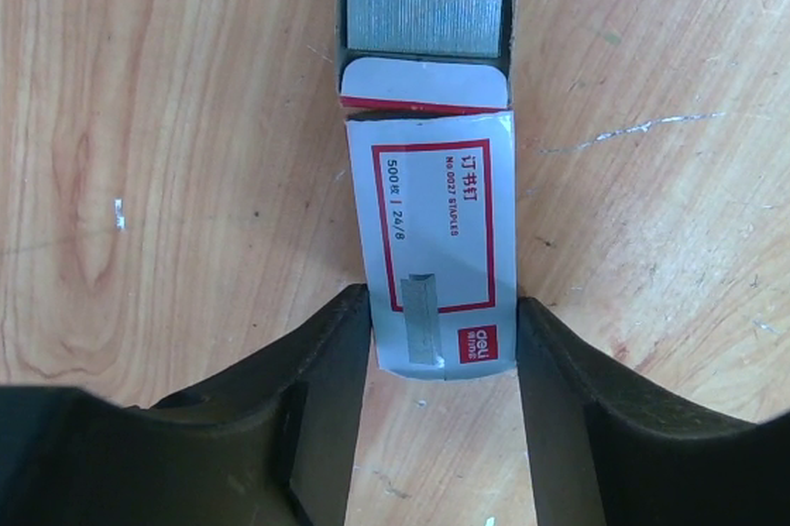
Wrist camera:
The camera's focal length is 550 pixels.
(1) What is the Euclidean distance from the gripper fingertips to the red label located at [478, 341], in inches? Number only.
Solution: 0.6
